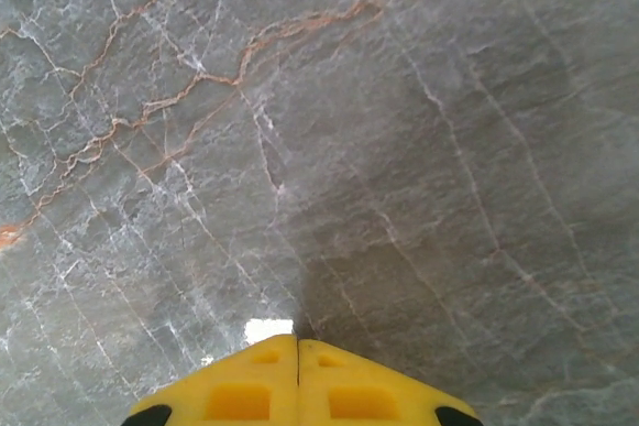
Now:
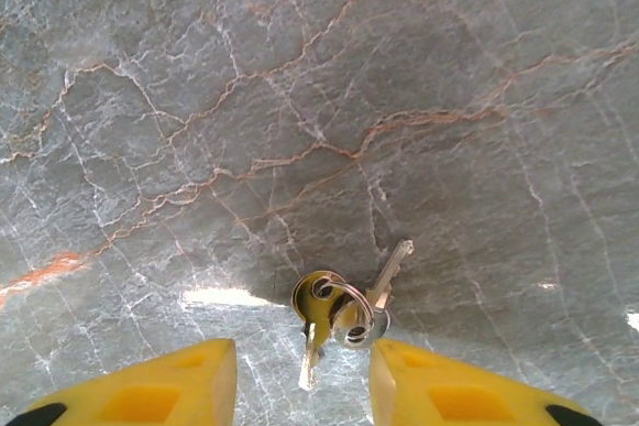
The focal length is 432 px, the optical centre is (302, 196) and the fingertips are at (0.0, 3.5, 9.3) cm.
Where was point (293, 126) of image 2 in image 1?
[173, 60]
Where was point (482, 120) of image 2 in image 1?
[357, 17]
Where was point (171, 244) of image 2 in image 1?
[87, 206]
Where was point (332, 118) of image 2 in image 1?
[208, 44]
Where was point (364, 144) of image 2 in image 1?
[242, 68]
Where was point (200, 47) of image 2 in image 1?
out of view
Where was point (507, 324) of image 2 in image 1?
[429, 264]
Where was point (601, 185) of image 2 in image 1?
[508, 73]
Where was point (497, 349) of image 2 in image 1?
[423, 297]
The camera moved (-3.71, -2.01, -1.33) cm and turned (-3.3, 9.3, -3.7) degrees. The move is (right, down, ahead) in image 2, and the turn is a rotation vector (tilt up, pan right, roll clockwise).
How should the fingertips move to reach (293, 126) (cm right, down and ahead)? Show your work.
Same point in image 1: (173, 60)
Lens distortion: small
With the camera's turn undone = (173, 60) rotated by (3.3, -9.3, 3.7) degrees = (99, 11)
Shift in x = 99 - 293 = -194 px
Pixels from centre = 99 - 302 = -203 px
Depth = (focal length * move right - pixels from centre * move ahead) / shift = (432 * (-3.71) - (-203) * (-1.33)) / (-194) = (-1602.72 - 269.99) / (-194) = -1872.71 / (-194) = 9.7 cm
Right of the camera = (x - centre x) * depth / focal length = (293 - 302) * 9.7 / 432 = -0.2 cm
Down from the camera = (y - centre y) * depth / focal length = (126 - 196) * 9.7 / 432 = -1.6 cm
Offset = (right, down, depth) - fingertips = (-0.2, -1.6, 9.7) - (0.0, 3.5, 9.3) = (-0.2, -5.1, 0.4) cm
If I closed now, would that point be between the fingertips? no
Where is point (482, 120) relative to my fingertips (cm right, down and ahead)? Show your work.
Same point in image 1: (357, 17)
Lens distortion: small
With the camera's turn undone = (357, 17) rotated by (3.3, -9.3, 3.7) degrees = (300, -9)
Shift in x = 300 - 482 = -182 px
Pixels from centre = 300 - 302 = -2 px
Depth = (focal length * move right - pixels from centre * move ahead) / shift = (432 * (-3.71) - (-2) * (-1.33)) / (-182) = (-1602.72 - 2.66) / (-182) = -1605.38 / (-182) = 8.8 cm
Right of the camera = (x - centre x) * depth / focal length = (482 - 302) * 8.8 / 432 = 3.7 cm
Down from the camera = (y - centre y) * depth / focal length = (120 - 196) * 8.8 / 432 = -1.5 cm
Offset = (right, down, depth) - fingertips = (3.7, -1.5, 8.8) - (0.0, 3.5, 9.3) = (3.7, -5.0, -0.5) cm
If I closed now, would that point be between the fingertips? no
